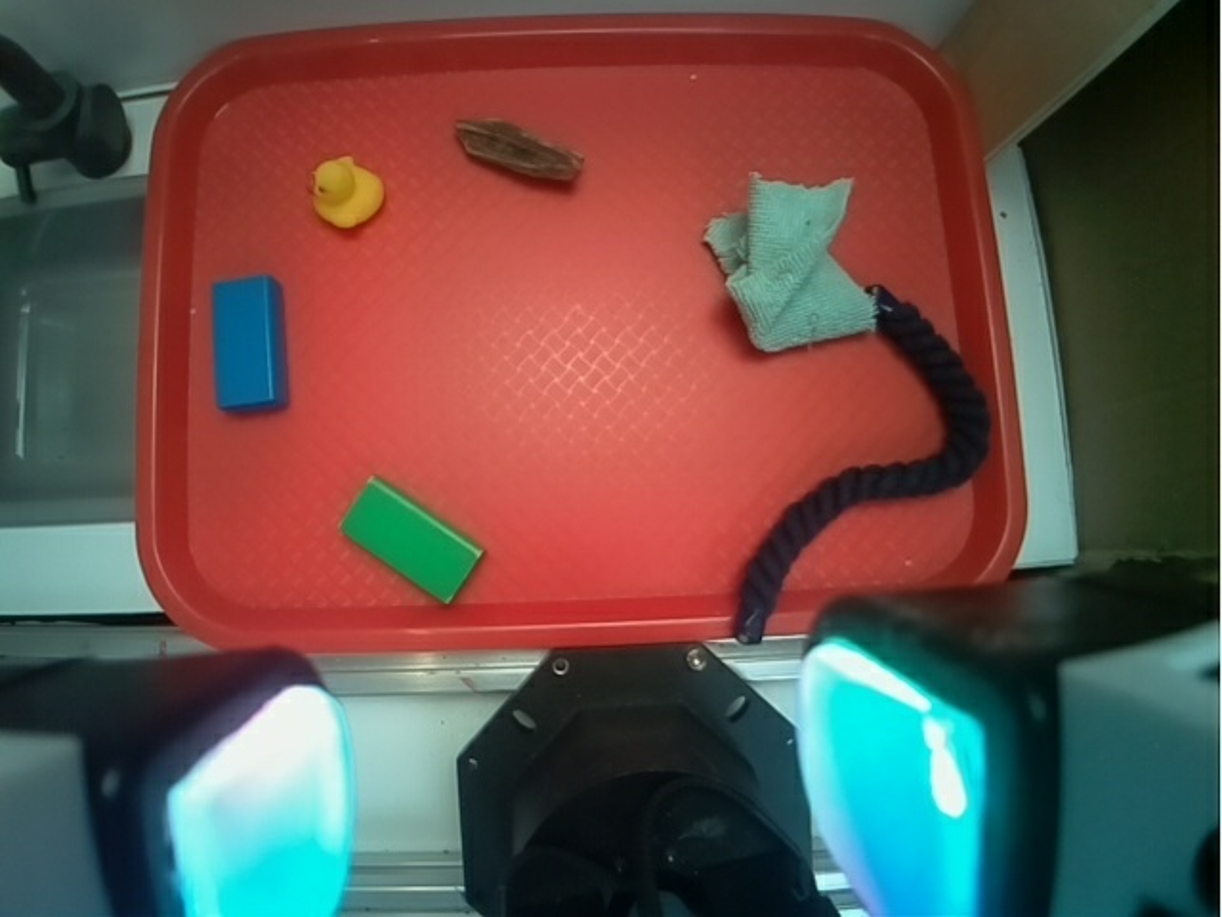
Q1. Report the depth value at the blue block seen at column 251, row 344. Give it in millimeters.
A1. Around 293 mm.

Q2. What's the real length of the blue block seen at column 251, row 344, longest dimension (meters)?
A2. Estimated 0.064 m.

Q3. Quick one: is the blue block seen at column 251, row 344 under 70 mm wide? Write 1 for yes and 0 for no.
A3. 1

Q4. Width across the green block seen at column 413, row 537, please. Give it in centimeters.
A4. Somewhere near 3.1 cm.

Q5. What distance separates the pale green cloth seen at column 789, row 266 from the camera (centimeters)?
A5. Maybe 28.8 cm.

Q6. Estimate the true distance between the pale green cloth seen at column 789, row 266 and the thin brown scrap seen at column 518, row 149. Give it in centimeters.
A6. Around 14.4 cm.

